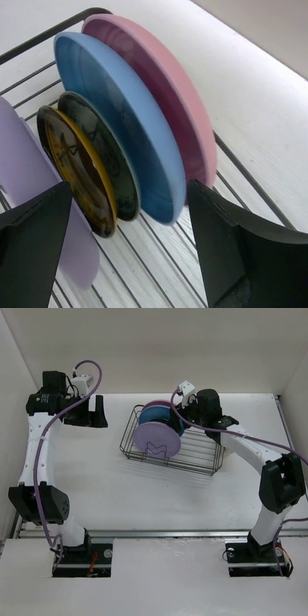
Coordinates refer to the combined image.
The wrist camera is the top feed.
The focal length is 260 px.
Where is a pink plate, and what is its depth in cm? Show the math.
Pixel: (157, 85)
Edge pixels: (107, 14), (215, 168)
Apparent span = √((215 − 107)² + (168 − 14)²) = 188 px
Actual span ≈ 13.2 cm
Depth = focal length × actual span / apparent span = 260 × 13.2 / 188 = 18.3 cm
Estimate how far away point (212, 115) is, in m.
0.371
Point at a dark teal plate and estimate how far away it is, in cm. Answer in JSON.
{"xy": [99, 147], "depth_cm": 21.4}
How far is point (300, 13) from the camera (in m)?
0.323
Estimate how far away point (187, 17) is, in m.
0.417
